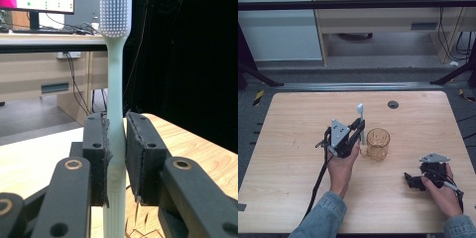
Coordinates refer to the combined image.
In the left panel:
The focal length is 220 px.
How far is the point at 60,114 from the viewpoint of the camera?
207.7cm

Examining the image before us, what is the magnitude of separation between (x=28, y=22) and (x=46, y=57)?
0.53 metres

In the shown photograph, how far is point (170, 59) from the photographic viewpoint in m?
1.53

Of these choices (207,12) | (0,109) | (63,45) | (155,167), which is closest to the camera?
(155,167)

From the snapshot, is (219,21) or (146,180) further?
(219,21)

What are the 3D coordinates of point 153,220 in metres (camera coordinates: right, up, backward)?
(0.033, -0.100, -0.215)

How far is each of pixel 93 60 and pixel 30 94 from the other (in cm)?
53.5

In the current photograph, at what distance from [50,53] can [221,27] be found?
103.8 centimetres

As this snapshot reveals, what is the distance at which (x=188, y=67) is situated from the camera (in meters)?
1.41

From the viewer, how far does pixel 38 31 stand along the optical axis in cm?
150.8

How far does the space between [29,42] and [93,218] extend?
1.06 metres

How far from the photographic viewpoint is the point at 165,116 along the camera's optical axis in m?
1.66

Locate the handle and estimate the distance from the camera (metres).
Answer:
[114, 149], 0.102 metres

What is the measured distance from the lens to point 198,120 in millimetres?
1421

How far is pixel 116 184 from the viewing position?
102 mm

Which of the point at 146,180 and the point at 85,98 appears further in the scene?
the point at 85,98

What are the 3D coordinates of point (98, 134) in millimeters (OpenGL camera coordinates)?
(-8, -6, -86)

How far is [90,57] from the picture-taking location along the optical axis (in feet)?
5.25
